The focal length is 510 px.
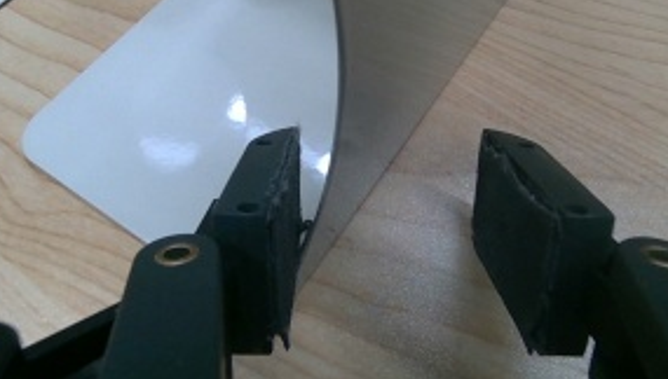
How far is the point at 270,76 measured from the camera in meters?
0.136

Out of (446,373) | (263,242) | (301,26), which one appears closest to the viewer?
(263,242)

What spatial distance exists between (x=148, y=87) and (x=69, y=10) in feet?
0.151

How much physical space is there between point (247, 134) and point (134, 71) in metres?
0.041

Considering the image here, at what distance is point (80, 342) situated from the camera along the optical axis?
6.2cm

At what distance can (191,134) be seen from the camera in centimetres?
13.0

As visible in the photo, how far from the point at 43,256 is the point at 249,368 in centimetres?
5.6

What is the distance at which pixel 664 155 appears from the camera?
0.115 metres

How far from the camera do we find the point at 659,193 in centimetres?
11.1

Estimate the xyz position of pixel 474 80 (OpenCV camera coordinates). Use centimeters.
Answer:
(3.7, -2.8, 13.0)

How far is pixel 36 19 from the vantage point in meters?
0.155

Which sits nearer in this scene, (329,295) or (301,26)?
(329,295)

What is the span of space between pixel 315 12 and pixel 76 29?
0.072 m

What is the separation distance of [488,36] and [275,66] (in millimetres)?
59

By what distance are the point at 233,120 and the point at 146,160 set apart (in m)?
0.023

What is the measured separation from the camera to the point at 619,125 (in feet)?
0.394

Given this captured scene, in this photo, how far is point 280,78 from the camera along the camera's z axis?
136 mm

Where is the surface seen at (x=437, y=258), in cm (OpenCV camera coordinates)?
(2.2, 1.5, 11.0)

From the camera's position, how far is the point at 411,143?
0.403 ft

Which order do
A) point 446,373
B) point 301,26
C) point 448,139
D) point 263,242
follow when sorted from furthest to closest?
point 301,26 > point 448,139 > point 446,373 > point 263,242

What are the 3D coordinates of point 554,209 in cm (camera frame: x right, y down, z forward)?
(3.1, 0.3, 7.0)

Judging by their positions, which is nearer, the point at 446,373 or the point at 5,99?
the point at 446,373
